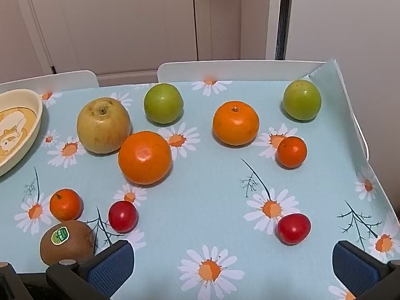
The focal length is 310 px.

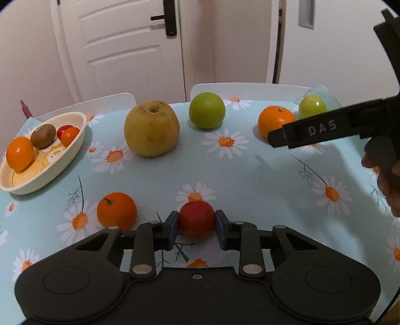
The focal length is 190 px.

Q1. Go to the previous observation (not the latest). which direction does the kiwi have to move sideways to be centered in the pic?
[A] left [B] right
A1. B

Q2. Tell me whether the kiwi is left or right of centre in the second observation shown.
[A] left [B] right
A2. A

